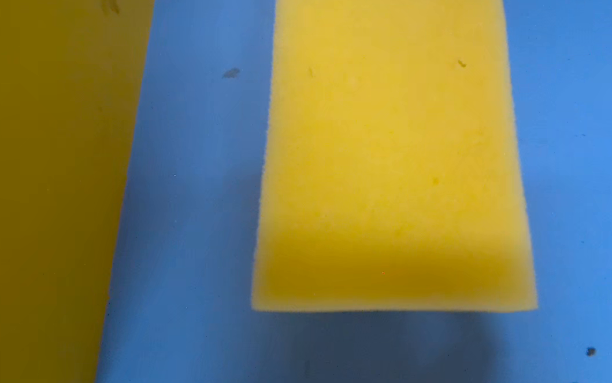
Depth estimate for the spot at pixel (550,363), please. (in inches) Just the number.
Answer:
4.2
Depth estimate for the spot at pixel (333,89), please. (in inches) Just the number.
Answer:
4.4
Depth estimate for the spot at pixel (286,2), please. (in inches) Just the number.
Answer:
4.9
